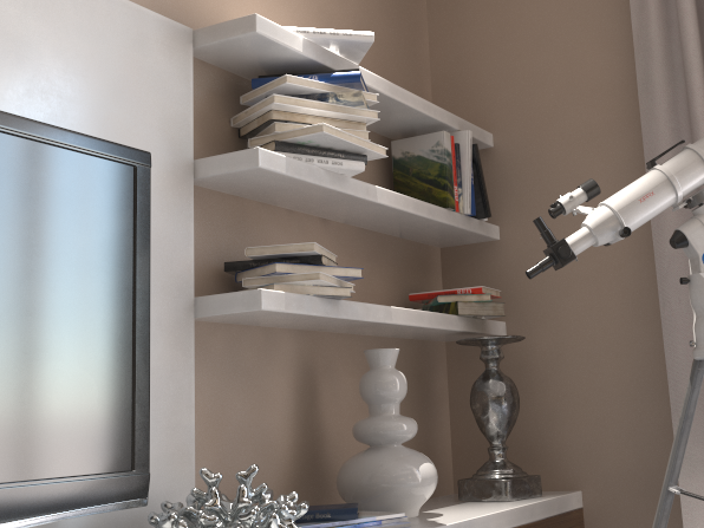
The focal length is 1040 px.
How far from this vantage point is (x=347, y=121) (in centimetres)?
268

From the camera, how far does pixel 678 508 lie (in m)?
3.10

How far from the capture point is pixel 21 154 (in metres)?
1.89

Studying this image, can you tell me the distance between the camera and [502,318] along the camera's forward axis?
3.47m

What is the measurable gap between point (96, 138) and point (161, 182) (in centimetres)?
37

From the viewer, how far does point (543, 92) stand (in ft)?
11.4

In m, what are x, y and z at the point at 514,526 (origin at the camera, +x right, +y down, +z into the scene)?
(0.44, 0.70, 2.81)

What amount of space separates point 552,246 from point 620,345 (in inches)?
40.0

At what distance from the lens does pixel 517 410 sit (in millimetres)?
3158

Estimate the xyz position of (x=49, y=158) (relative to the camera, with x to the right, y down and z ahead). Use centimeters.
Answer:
(-54, -19, 194)

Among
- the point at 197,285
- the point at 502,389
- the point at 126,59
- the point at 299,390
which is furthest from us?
the point at 502,389

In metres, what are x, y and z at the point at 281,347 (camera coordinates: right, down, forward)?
(-0.18, 0.22, 2.78)

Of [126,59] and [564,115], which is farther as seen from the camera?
[564,115]

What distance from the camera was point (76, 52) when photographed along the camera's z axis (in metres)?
2.21

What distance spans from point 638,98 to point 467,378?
1095 millimetres

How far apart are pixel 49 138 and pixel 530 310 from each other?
1911 mm

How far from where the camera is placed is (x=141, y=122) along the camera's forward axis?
2354 millimetres

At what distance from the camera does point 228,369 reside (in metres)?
2.59

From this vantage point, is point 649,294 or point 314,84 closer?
point 314,84

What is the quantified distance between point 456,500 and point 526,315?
64 cm

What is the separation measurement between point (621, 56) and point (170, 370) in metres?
1.86

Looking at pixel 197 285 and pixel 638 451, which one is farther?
pixel 638 451

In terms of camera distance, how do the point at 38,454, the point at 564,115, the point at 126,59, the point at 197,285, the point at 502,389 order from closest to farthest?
the point at 38,454
the point at 126,59
the point at 197,285
the point at 502,389
the point at 564,115
